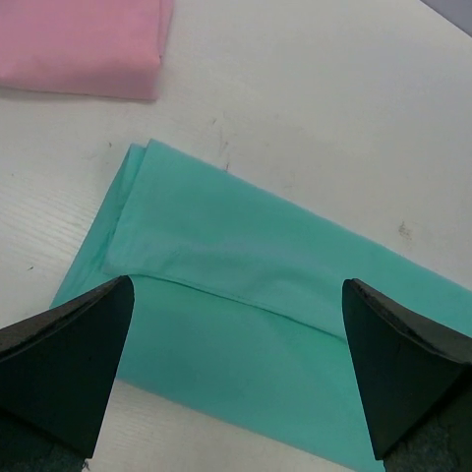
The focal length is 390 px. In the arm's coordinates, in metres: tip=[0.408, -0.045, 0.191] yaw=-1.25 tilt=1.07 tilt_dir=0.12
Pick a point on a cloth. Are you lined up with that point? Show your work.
Cloth: pixel (255, 295)
Going straight down, the gripper lands at: (174, 290)
Error right in the image ≈ 0.069 m
Error up in the image ≈ -0.003 m
Image right, in the arm's axes = (cos(yaw), sin(yaw)) = (cos(-1.25), sin(-1.25)) = (0.315, -0.949)
Image up, in the arm's axes = (-sin(yaw), cos(yaw)) = (0.949, 0.315)
Move = error right × image right + error up × image up = 0.069 × (0.315, -0.949) + (-0.003) × (0.949, 0.315) = (0.019, -0.066) m
Target = tip + move = (0.408, -0.045) + (0.019, -0.066) = (0.427, -0.111) m
Length of the move = √(0.019² + (-0.066)²) = 0.069 m
Lined up (within 0.02 m)? 0.069 ≥ 0.02, so no
